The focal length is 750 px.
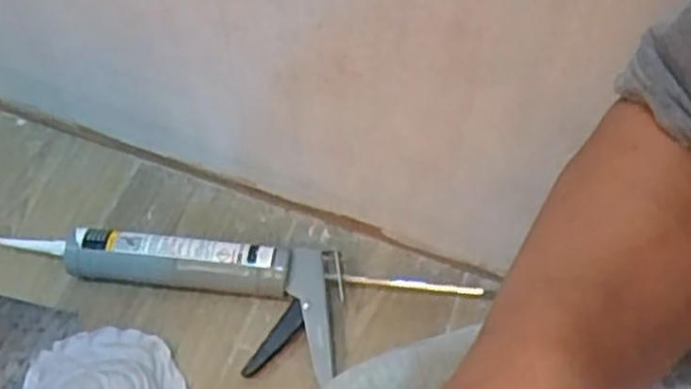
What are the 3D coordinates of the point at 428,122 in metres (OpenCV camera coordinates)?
(0.073, -0.062, 0.653)

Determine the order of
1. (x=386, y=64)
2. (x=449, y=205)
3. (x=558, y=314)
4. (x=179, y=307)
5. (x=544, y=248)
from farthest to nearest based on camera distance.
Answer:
(x=179, y=307)
(x=449, y=205)
(x=386, y=64)
(x=544, y=248)
(x=558, y=314)

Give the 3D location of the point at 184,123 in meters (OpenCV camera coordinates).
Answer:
(-0.170, -0.075, 0.798)

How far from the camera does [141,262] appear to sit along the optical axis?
79.6 cm

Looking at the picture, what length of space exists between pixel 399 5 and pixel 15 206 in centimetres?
56.4

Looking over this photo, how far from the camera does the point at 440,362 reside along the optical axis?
1.073 ft

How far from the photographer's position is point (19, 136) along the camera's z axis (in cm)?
92.4

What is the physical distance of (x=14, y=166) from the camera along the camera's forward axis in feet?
2.967

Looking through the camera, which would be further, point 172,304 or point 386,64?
point 172,304

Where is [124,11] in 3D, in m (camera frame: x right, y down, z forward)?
(-0.197, -0.163, 0.672)

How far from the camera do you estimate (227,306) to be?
0.825 meters

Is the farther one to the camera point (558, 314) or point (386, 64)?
point (386, 64)

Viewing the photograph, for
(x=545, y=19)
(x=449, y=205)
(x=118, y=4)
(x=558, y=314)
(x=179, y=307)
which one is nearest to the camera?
(x=558, y=314)

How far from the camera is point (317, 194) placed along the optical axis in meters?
0.809

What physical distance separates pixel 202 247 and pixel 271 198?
114 mm

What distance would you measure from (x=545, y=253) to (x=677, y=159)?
7.4cm

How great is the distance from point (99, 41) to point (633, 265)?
589 millimetres

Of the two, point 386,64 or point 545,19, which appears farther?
point 386,64

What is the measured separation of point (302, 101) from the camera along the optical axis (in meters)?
0.692

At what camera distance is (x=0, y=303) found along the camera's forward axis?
81.6 cm

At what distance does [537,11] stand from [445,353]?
266mm

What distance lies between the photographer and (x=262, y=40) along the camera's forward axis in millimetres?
640

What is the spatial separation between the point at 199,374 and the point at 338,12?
16.09 inches
